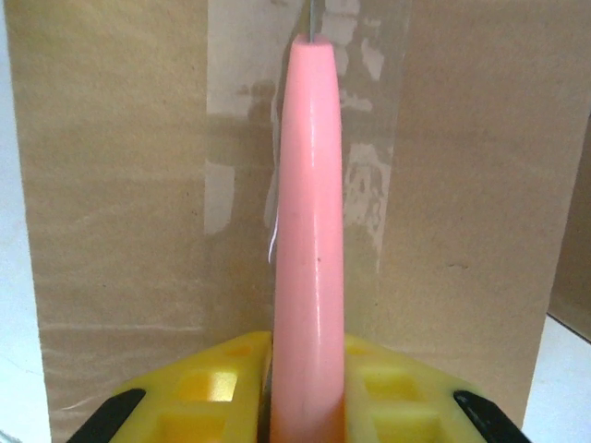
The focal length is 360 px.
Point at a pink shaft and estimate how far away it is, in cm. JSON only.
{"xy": [308, 328], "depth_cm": 6.5}
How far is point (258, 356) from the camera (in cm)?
7.7
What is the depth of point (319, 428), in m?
0.062
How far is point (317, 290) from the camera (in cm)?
6.6
